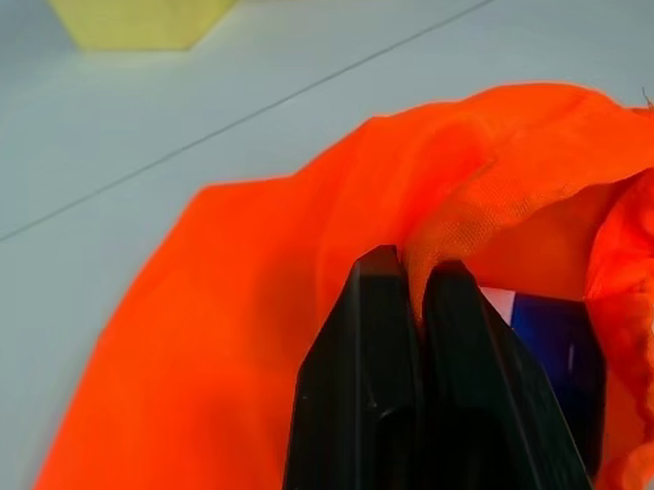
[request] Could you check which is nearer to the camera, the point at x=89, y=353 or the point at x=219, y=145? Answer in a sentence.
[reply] Comparing how far the point at x=89, y=353 and the point at x=219, y=145 are from the camera, the nearer is the point at x=89, y=353.
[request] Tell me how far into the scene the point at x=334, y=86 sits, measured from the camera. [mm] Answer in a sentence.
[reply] The camera sees the point at x=334, y=86 at a depth of 262 mm.
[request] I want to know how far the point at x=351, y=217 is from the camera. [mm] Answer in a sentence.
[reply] From where the picture was taken, the point at x=351, y=217 is about 119 mm away.
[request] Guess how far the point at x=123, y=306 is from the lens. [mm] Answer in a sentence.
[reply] The point at x=123, y=306 is at a depth of 185 mm.
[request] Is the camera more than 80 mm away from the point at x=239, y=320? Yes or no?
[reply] yes
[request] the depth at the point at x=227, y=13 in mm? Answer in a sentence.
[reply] The camera's distance to the point at x=227, y=13 comes out to 354 mm.
